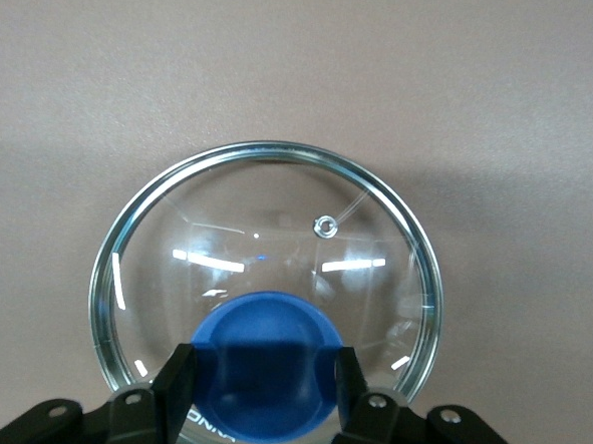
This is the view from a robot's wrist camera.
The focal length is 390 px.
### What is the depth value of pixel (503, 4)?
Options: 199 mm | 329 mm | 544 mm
199 mm

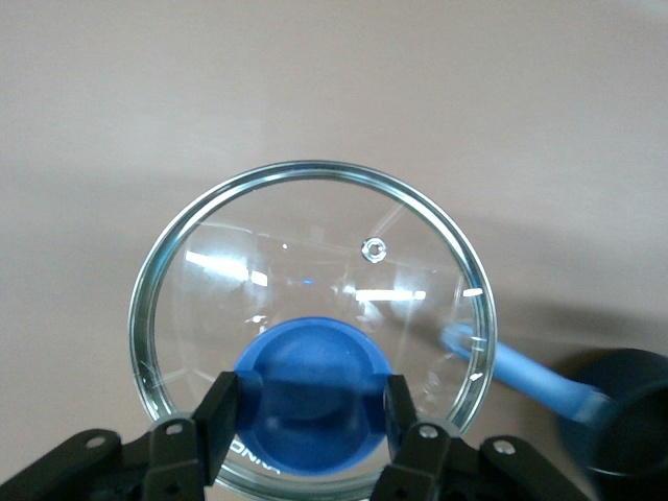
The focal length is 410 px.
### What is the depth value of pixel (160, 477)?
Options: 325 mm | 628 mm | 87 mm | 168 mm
87 mm

